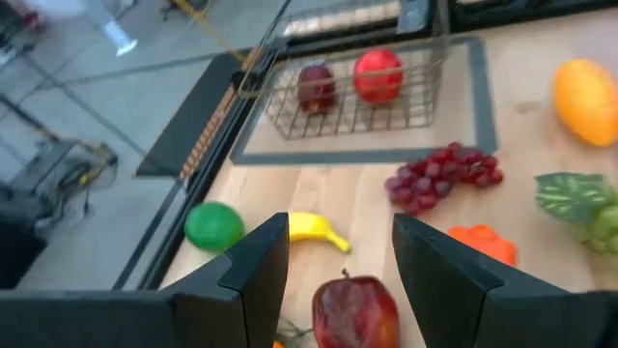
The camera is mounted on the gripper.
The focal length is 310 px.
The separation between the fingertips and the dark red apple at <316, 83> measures four hundred millimetres.
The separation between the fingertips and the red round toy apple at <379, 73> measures three hundred fifty-five millimetres.
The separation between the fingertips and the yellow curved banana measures two hundred seventy-three millimetres.
